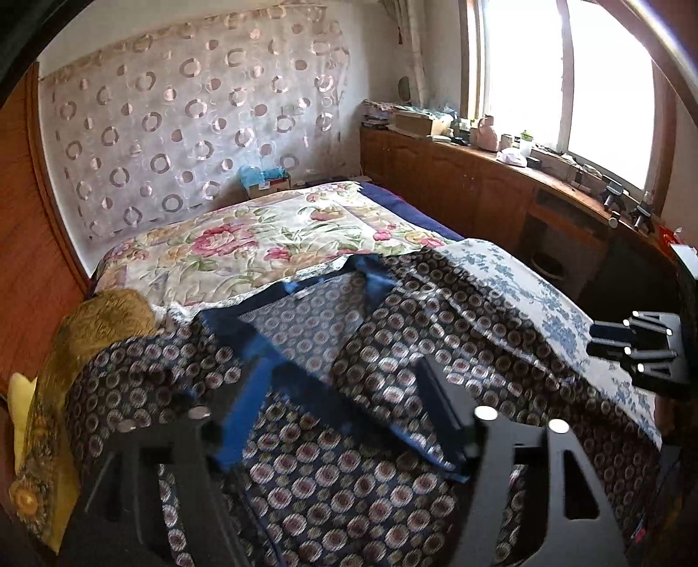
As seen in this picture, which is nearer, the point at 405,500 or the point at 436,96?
the point at 405,500

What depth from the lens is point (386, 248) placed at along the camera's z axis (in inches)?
34.68

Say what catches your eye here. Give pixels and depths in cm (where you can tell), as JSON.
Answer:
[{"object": "pink floral quilt", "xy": [244, 249], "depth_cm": 89.3}, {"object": "patterned garment", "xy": [349, 480], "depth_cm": 16.1}, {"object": "ring-patterned curtain", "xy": [175, 131]}, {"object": "bed", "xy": [545, 301], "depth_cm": 29.3}]

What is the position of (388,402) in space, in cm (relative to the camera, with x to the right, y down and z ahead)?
(3.7, 8.5, 19.8)

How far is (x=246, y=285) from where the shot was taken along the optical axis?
2.419ft

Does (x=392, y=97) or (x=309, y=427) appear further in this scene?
(x=392, y=97)

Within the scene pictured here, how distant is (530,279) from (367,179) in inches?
76.26

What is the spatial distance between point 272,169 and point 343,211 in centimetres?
96.6

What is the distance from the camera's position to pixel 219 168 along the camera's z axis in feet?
5.153

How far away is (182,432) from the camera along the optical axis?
0.200 ft

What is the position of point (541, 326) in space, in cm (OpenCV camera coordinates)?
(24.5, 3.9, 26.4)

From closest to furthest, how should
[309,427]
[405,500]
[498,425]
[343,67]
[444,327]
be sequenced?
[498,425]
[405,500]
[309,427]
[444,327]
[343,67]

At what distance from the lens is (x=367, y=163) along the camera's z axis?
2003 mm

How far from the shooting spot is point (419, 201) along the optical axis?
1.688 m

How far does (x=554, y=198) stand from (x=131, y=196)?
2438 millimetres

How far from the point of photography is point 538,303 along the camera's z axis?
0.293 metres

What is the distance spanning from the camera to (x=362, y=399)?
20.5 centimetres

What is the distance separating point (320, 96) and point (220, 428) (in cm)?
211.8
